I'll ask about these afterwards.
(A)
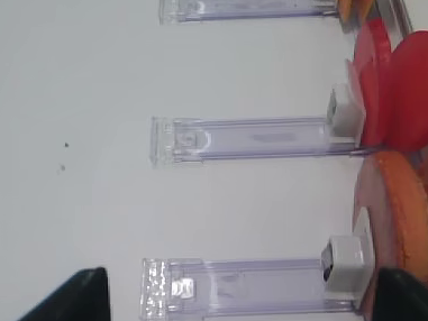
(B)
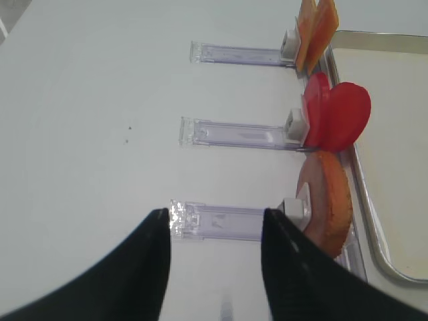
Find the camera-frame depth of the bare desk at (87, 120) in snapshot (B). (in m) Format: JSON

{"answer_m": 0.402}

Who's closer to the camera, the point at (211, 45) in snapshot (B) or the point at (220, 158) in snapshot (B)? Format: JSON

{"answer": "point at (220, 158) in snapshot (B)"}

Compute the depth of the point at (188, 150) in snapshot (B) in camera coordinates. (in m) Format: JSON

{"answer_m": 0.383}

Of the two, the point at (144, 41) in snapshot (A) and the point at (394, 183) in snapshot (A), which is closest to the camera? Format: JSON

{"answer": "point at (394, 183) in snapshot (A)"}

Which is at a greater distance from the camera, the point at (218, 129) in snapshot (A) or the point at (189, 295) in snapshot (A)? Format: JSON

{"answer": "point at (218, 129) in snapshot (A)"}

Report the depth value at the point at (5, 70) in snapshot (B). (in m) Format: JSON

{"answer_m": 0.451}

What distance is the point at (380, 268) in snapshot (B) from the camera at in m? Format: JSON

{"answer_m": 0.314}

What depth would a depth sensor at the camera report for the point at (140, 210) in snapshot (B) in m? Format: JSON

{"answer_m": 0.336}

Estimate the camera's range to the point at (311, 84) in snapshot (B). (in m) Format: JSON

{"answer_m": 0.367}

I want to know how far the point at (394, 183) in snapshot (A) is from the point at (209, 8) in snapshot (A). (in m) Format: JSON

{"answer_m": 0.284}

